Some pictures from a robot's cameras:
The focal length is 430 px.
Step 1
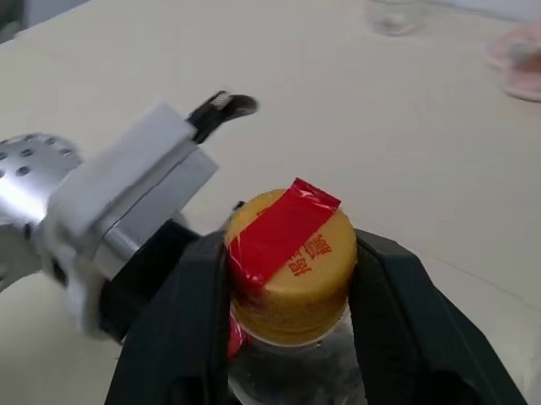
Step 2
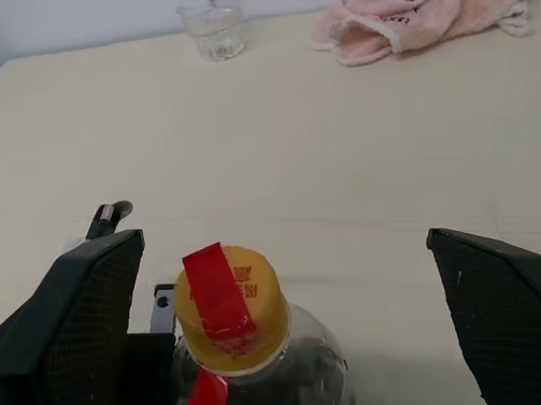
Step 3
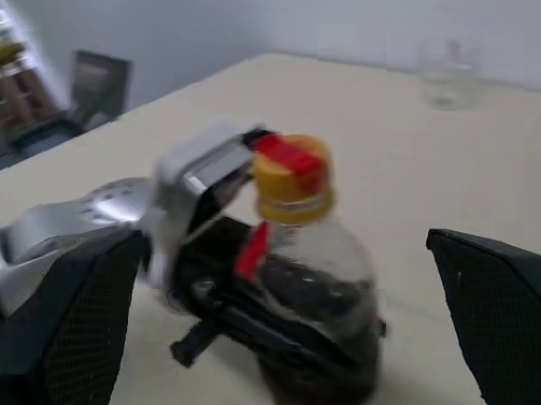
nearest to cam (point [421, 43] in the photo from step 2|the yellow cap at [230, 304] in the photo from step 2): yellow cap at [230, 304] in the photo from step 2
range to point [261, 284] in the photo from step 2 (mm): 105
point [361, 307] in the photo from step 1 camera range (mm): 84
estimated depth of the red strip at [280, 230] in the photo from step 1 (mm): 86
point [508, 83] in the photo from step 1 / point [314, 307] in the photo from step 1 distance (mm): 453
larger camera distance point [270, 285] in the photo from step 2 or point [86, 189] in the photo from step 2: point [86, 189] in the photo from step 2
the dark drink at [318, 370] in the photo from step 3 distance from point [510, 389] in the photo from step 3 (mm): 128
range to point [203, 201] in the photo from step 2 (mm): 382
